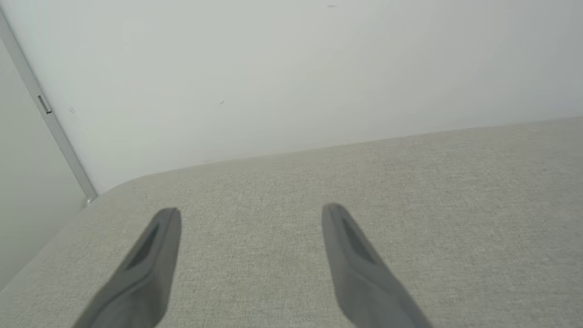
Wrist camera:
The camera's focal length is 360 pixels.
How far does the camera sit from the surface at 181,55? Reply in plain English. Around 62.4cm.
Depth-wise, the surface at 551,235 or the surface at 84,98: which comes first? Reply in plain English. Pretty sure it's the surface at 551,235.
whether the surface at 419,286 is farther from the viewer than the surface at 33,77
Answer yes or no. No
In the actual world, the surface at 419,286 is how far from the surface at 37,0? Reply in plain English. Approximately 73.0cm.
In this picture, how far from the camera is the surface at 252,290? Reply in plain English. Estimated at 25.8cm.
